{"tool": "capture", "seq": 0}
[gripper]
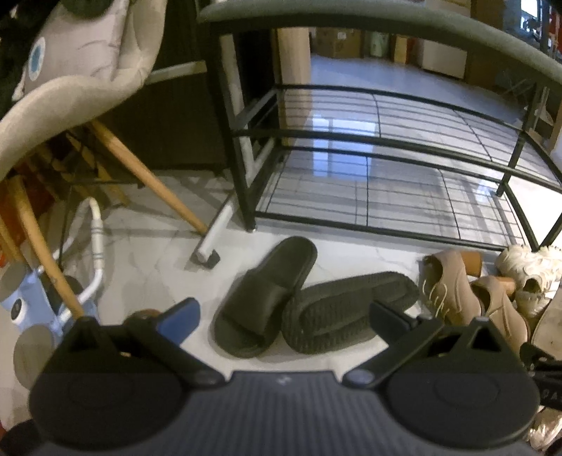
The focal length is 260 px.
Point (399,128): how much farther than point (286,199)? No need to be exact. Approximately 271 millimetres
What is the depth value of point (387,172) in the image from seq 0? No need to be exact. Approximately 715 millimetres
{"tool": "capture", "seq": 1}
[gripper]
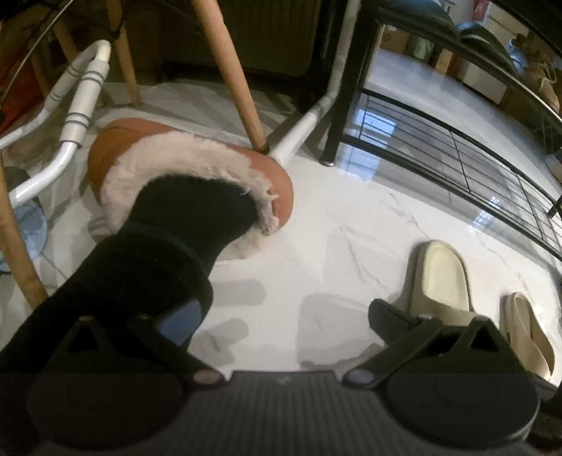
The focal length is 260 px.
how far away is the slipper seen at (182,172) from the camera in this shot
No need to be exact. Approximately 206 millimetres
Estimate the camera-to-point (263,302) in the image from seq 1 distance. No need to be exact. Approximately 248 millimetres
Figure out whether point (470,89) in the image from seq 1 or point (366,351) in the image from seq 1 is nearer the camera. Point (366,351) in the image from seq 1
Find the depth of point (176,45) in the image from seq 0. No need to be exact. Approximately 370 millimetres
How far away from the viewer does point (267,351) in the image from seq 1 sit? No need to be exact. Approximately 219 millimetres
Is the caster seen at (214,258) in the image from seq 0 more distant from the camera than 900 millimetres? No
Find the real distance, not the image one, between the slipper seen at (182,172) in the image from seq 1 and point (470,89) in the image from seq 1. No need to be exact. Approximately 2820 millimetres
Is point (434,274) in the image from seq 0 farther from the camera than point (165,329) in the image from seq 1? Yes
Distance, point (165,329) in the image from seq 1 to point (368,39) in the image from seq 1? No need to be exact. Approximately 354 millimetres
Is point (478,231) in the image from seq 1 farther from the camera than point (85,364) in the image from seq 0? Yes
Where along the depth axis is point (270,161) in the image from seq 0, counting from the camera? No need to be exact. Approximately 701 millimetres
